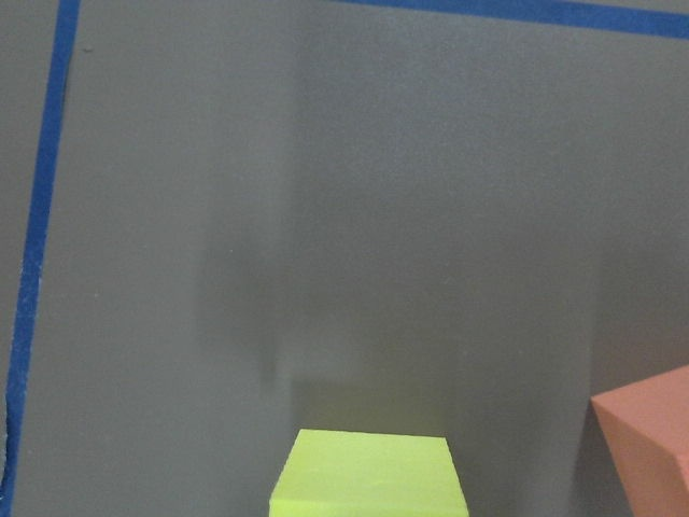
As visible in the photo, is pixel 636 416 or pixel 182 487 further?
pixel 182 487

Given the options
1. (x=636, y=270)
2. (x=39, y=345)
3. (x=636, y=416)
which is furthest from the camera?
(x=39, y=345)

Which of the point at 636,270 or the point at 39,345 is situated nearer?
the point at 636,270

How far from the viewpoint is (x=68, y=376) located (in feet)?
0.737

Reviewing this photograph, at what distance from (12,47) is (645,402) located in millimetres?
305

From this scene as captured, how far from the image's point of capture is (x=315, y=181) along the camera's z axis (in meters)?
0.214

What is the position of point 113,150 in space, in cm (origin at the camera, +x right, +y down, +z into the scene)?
(-10.3, -4.7, 22.1)

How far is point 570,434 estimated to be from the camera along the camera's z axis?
0.207 metres

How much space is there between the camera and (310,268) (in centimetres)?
21.5

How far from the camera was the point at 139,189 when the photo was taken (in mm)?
220

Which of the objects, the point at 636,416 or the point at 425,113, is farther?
the point at 425,113

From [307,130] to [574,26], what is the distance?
0.388 ft

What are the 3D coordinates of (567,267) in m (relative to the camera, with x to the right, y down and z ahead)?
(0.093, 0.005, 0.206)

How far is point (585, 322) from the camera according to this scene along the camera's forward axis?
20.6 centimetres

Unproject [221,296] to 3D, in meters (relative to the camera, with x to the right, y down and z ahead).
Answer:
(-0.054, 0.018, 0.218)

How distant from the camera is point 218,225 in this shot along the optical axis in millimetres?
217

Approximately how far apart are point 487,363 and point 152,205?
16.1 cm

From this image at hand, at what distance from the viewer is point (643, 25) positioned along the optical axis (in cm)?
20.1

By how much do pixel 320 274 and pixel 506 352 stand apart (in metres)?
0.085

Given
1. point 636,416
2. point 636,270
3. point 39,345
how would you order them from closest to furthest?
point 636,416 → point 636,270 → point 39,345

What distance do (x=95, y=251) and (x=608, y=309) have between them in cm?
22.3

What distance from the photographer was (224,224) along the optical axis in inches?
8.55

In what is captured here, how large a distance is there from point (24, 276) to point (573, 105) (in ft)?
0.824
